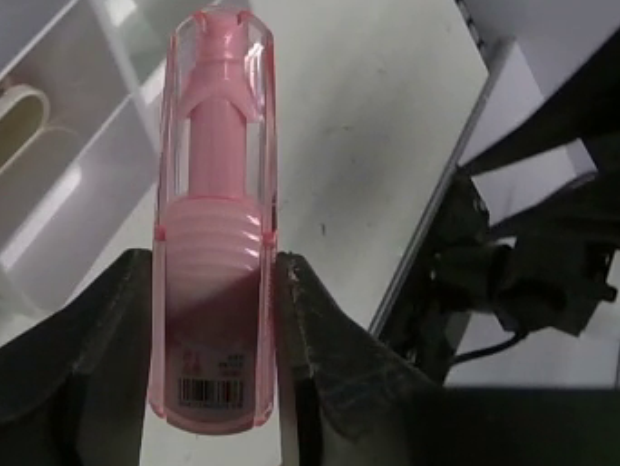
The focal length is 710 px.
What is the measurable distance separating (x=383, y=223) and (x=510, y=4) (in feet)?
1.005

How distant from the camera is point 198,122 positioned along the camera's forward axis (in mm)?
141

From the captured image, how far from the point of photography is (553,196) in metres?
0.344

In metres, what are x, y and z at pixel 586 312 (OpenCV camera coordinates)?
(0.199, 0.057, 0.540)

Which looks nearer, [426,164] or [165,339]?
[165,339]

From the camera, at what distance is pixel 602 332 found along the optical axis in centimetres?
54.6

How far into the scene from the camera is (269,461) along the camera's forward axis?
1.657 ft

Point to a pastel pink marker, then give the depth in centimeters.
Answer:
[211, 222], 13.9 centimeters

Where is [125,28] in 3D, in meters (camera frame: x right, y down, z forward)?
(-0.106, -0.118, 0.396)

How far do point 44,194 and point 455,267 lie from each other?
41.0 centimetres

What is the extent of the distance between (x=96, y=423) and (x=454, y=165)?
2.026 ft

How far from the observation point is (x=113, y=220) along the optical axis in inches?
13.38

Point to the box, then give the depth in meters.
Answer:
(0,191), 0.301 meters

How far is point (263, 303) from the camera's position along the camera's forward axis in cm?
14.3

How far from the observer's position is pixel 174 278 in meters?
0.139

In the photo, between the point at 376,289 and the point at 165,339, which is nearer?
the point at 165,339

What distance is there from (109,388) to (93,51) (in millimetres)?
219

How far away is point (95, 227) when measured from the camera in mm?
344

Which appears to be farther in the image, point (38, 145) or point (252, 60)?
point (38, 145)
